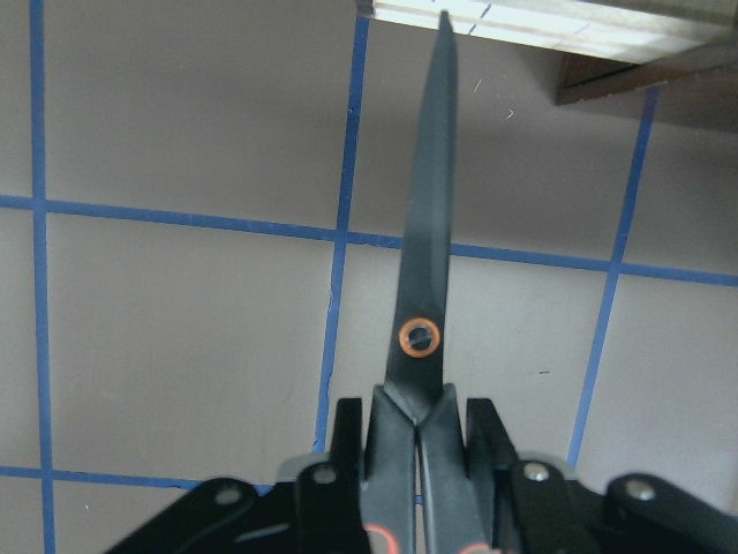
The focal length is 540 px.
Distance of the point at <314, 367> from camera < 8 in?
Nope
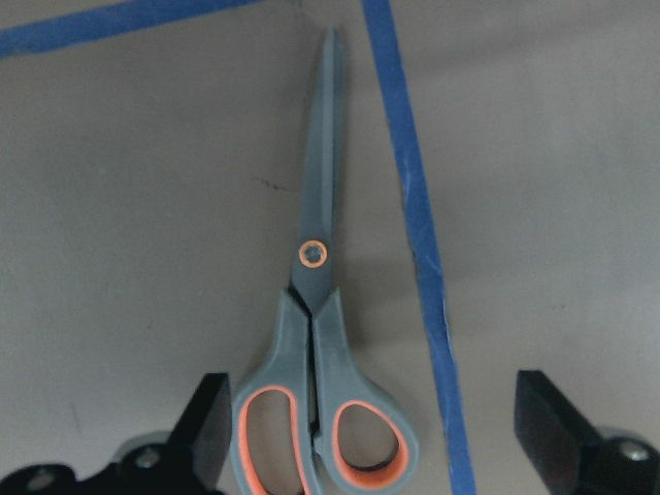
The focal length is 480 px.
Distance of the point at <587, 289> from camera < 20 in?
Yep
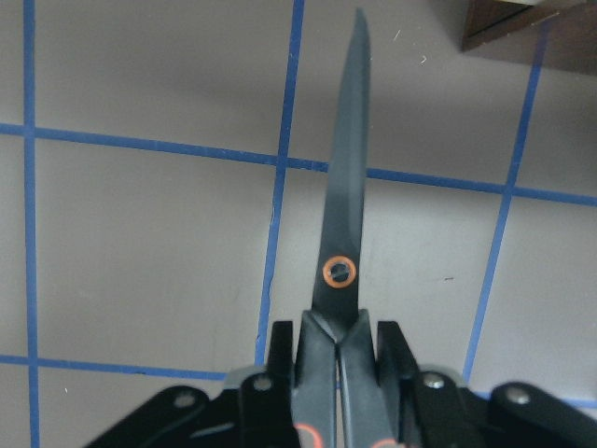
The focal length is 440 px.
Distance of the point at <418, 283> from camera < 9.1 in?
Nope
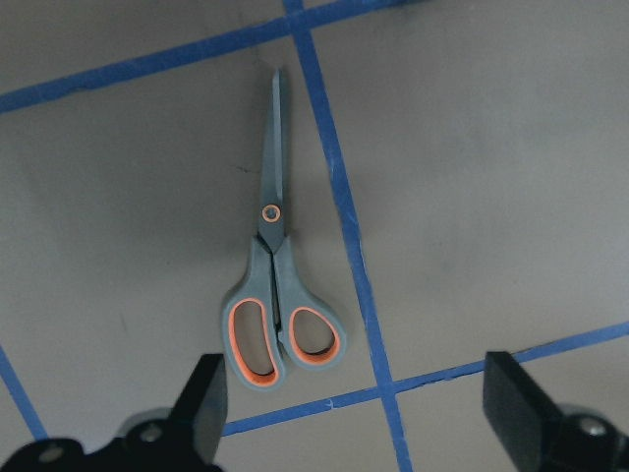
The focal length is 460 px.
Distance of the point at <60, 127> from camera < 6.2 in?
Nope
